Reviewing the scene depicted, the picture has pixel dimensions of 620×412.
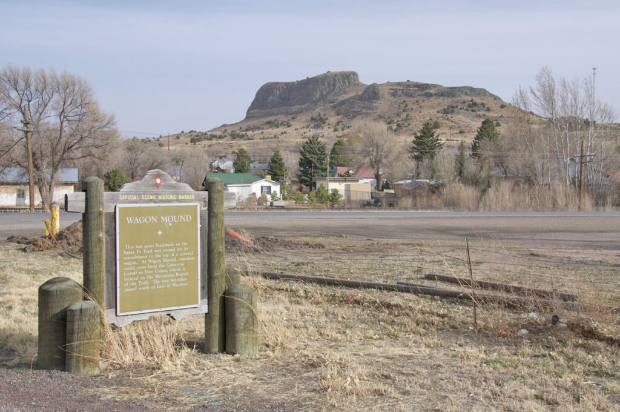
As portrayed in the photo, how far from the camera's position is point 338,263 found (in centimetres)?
1284

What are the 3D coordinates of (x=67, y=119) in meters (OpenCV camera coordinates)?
(-23.36, -8.31, 50.47)

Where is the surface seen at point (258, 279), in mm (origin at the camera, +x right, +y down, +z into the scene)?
(-962, 1367, 9734)

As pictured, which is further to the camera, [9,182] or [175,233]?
[9,182]

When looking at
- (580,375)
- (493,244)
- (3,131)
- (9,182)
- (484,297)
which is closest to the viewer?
(580,375)

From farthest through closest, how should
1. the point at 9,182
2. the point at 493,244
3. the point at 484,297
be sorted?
the point at 9,182 → the point at 493,244 → the point at 484,297

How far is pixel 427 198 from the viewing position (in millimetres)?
51719

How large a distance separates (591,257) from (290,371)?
11.8m

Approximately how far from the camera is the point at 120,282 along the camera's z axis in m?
5.18

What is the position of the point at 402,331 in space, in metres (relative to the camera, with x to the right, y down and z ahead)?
(1.17, 1.58, 6.61)

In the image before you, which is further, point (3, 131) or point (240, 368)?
point (3, 131)

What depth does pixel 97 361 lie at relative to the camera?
5.00 meters

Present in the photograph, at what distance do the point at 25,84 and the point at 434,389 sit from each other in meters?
55.3

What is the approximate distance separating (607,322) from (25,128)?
141 feet

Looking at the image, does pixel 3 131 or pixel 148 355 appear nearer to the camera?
pixel 148 355

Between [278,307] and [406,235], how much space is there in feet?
47.2

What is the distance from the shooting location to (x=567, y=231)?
2331cm

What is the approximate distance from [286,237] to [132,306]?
15.4m

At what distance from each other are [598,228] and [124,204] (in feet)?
83.3

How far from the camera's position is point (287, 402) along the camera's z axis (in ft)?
13.7

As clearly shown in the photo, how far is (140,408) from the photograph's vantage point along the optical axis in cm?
412

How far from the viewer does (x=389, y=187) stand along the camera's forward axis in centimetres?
7475

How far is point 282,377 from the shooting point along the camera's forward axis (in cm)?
480
